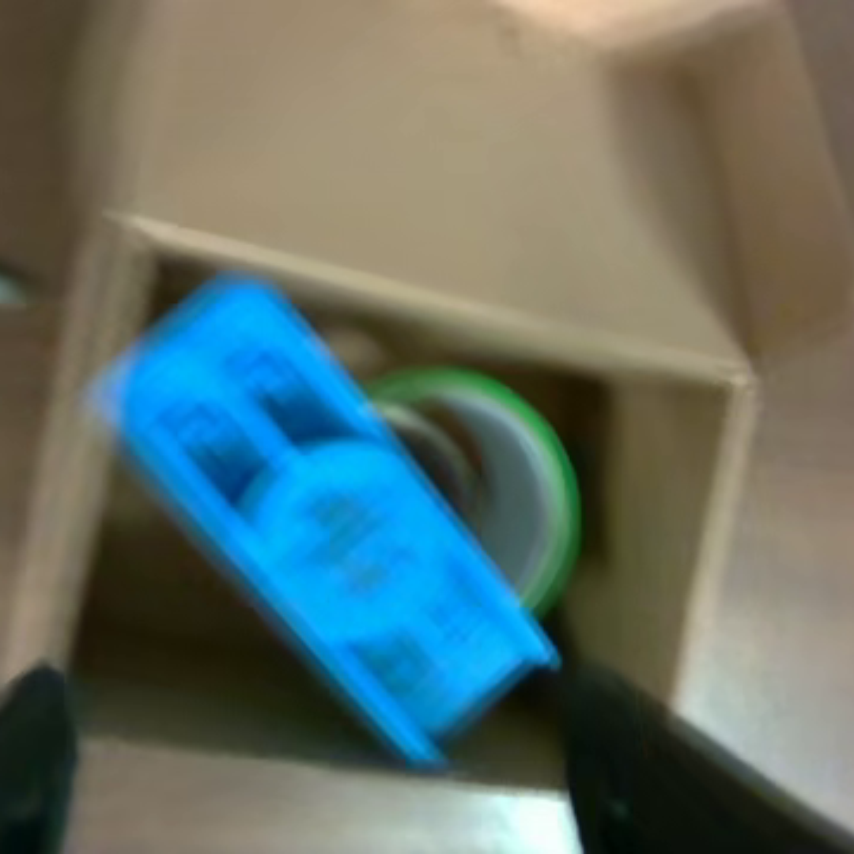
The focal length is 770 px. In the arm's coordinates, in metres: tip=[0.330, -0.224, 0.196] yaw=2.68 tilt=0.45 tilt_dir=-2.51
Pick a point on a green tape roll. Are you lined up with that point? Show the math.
Green tape roll: pixel (527, 520)
Spot straight below the gripper: (236, 533)
Gap right in the picture ≈ 0.101 m
Gap up in the picture ≈ -0.006 m
Picture right, in the arm's axes = (cos(yaw), sin(yaw)) = (cos(2.68), sin(2.68)) = (-0.895, 0.445)
Picture up, in the arm's axes = (-sin(yaw), cos(yaw)) = (-0.445, -0.895)
Move = gap right · picture right + gap up · picture up = 0.101 · (-0.895, 0.445) + (-0.006) · (-0.445, -0.895) = (-0.088, 0.050) m
Target = tip + move = (0.330, -0.224) + (-0.088, 0.050) = (0.242, -0.174) m
Length of the move = √((-0.088)² + 0.050²) = 0.101 m
Lined up (within 0.02 m)? 0.101 ≥ 0.02, so no
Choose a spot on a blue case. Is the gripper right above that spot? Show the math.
Blue case: pixel (264, 449)
Spot straight below the gripper: (236, 533)
Gap right in the picture ≈ 0.008 m
Gap up in the picture ≈ 0.022 m
Picture right, in the arm's axes = (cos(yaw), sin(yaw)) = (cos(2.68), sin(2.68)) = (-0.895, 0.445)
Picture up, in the arm's axes = (-sin(yaw), cos(yaw)) = (-0.445, -0.895)
Move = gap right · picture right + gap up · picture up = 0.008 · (-0.895, 0.445) + 0.022 · (-0.445, -0.895) = (-0.017, -0.016) m
Target = tip + move = (0.330, -0.224) + (-0.017, -0.016) = (0.313, -0.240) m
Length of the move = √((-0.017)² + (-0.016)²) = 0.023 m
Lined up (within 0.02 m)? 0.023 ≥ 0.02, so no
